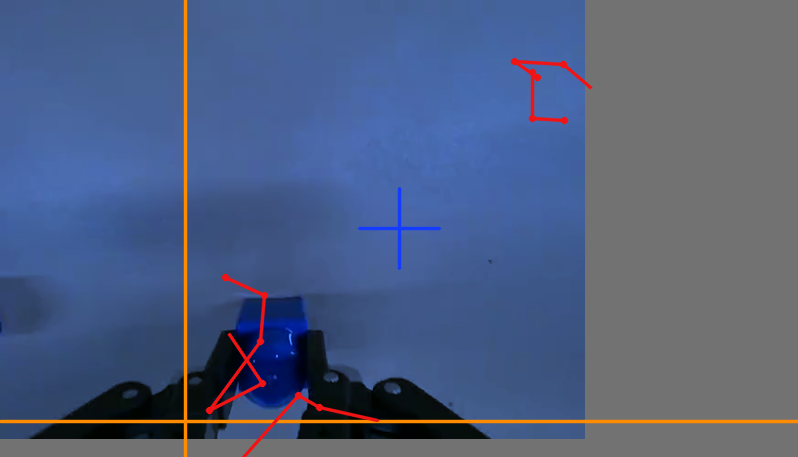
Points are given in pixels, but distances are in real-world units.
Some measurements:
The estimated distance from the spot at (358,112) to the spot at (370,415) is 13.6 cm.
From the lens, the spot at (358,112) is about 17.8 cm away.
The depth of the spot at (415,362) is 19.0 cm.
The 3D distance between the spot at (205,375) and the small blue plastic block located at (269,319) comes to 4.9 cm.
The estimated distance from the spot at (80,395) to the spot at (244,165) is 15.6 cm.
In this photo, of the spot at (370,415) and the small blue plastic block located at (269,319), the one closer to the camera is the spot at (370,415).
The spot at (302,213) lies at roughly 18.4 cm from the camera.
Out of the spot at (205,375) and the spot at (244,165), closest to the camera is the spot at (205,375).
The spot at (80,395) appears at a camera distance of 19.5 cm.
